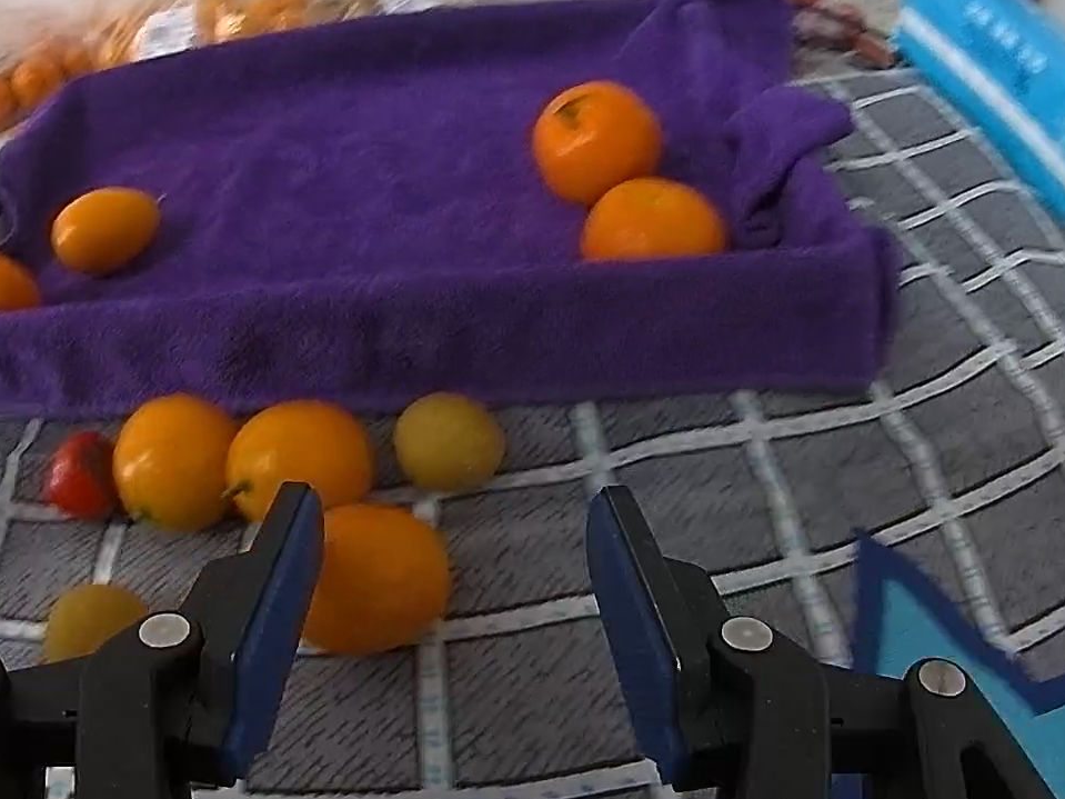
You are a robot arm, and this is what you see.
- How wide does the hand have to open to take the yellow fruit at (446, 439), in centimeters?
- 2.5cm.
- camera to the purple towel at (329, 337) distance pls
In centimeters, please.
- 16.6cm.
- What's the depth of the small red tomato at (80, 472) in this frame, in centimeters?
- 15.3cm.
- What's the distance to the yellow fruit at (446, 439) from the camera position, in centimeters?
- 15.3cm.
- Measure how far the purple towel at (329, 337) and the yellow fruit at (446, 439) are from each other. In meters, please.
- 0.039m.
